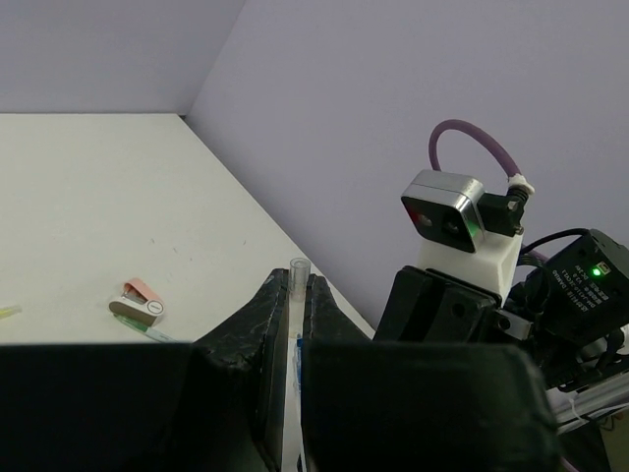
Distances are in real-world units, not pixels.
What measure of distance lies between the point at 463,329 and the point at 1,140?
2.208 feet

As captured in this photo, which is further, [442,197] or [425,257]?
[425,257]

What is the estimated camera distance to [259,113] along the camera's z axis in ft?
2.739

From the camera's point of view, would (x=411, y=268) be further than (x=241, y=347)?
Yes

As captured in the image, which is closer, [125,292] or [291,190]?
[125,292]

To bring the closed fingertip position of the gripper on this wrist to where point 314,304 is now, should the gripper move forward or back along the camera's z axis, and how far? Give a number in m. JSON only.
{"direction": "back", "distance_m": 0.042}

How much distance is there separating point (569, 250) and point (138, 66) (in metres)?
0.753

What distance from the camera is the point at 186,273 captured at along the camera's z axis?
0.603 metres

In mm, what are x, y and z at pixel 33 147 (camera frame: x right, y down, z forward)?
(-431, -142, 586)

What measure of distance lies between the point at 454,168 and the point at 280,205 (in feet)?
1.244

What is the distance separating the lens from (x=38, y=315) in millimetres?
436

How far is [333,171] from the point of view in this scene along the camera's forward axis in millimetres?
794

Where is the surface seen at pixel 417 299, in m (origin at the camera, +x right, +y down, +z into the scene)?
(0.058, 0.034, 0.219)

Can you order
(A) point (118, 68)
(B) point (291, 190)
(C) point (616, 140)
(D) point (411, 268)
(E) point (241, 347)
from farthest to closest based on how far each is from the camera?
1. (B) point (291, 190)
2. (A) point (118, 68)
3. (C) point (616, 140)
4. (D) point (411, 268)
5. (E) point (241, 347)

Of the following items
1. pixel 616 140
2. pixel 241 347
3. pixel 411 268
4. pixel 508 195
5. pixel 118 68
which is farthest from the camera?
pixel 118 68

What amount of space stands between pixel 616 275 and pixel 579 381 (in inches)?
4.48

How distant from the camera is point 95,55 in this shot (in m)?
0.633

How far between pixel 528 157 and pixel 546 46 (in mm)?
166

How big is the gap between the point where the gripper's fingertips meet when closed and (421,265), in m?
0.117

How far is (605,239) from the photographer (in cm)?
24.3

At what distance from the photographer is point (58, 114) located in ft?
2.175

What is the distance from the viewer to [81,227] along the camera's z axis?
1.784 ft

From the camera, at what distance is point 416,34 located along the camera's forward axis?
2.151ft

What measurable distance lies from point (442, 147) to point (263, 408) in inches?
27.18

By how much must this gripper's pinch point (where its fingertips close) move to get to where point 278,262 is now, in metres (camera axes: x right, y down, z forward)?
(-0.064, 0.028, 0.611)

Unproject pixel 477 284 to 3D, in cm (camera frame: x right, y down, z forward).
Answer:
(9.1, 2.5, 21.5)

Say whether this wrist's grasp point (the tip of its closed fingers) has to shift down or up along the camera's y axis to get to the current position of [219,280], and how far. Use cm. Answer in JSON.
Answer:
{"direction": "down", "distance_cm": 5.1}
